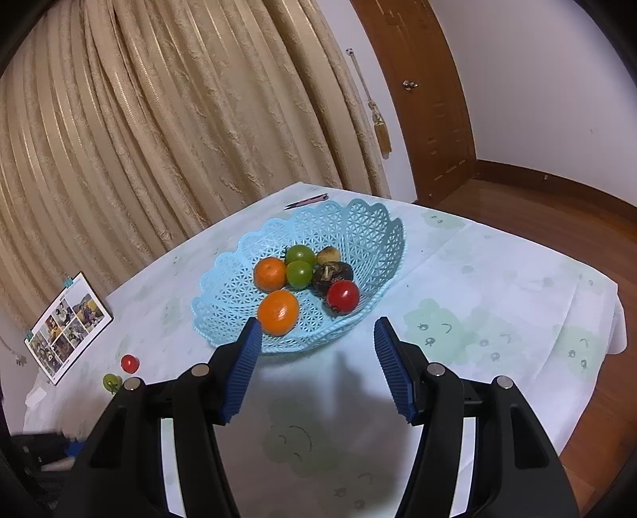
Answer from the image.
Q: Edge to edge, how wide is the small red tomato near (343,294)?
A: approximately 2.8cm
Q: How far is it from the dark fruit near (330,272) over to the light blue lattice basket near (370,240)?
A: approximately 6.0cm
